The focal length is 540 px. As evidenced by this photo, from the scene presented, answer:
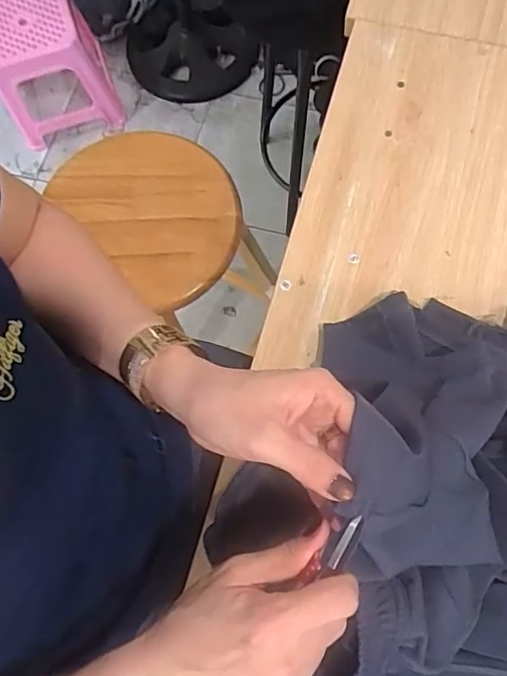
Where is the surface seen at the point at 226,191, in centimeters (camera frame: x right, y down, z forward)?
(-3.5, -20.2, 77.9)

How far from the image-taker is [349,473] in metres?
0.287

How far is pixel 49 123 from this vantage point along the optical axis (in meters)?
1.528

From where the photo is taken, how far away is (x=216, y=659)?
270mm

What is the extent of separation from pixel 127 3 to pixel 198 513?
1.499 m

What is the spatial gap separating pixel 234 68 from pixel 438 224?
1.235 m

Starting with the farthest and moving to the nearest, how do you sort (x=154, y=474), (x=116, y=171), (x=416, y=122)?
(x=116, y=171) > (x=416, y=122) > (x=154, y=474)

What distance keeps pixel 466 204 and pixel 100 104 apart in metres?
1.155

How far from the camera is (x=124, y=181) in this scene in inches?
31.26

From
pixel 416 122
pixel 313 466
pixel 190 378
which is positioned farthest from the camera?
pixel 416 122

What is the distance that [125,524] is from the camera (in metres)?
0.403

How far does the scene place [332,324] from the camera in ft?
1.714

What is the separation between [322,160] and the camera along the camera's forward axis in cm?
59.2

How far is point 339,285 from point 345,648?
327 millimetres

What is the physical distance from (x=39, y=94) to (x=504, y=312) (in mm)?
1470

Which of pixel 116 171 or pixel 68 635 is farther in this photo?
pixel 116 171

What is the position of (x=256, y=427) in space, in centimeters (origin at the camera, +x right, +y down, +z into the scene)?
(0.2, 4.7, 28.0)

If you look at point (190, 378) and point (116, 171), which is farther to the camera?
point (116, 171)

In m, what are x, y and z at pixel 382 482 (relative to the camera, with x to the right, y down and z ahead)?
(0.070, 0.078, 0.283)

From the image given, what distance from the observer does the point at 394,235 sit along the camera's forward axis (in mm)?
561

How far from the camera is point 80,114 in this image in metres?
1.489

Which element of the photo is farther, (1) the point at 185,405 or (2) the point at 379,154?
(2) the point at 379,154

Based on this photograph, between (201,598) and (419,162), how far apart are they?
48.4cm
